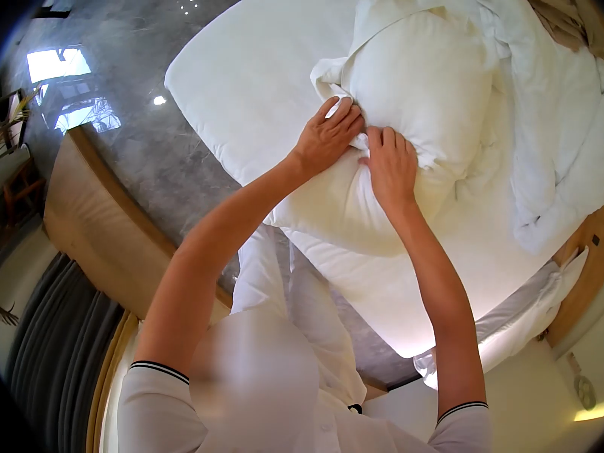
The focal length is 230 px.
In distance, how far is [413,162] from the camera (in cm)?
36.5

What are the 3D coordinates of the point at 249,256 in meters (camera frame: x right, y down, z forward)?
(-0.161, 0.093, 0.693)

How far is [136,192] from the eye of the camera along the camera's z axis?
111.9 centimetres

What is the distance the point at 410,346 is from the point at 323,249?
953 mm

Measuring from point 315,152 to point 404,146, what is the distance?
164 mm

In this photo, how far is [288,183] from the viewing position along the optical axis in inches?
15.41

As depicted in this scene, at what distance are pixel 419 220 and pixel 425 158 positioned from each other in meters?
0.113

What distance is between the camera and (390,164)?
1.192 feet

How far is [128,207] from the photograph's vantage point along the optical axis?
109.5 cm

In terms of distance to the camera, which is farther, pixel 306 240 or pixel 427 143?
pixel 306 240

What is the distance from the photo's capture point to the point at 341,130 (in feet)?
1.281

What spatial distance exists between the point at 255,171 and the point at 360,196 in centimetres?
25.7

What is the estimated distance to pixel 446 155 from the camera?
34.0 centimetres

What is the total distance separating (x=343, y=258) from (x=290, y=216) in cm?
27.5

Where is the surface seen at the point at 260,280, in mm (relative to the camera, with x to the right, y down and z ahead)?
(-116, 150, 624)

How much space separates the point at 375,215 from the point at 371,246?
0.111 m

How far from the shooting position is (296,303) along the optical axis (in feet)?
2.435

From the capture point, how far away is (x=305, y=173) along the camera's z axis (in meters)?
0.410

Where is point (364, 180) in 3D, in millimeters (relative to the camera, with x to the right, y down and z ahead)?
(127, -93, 454)
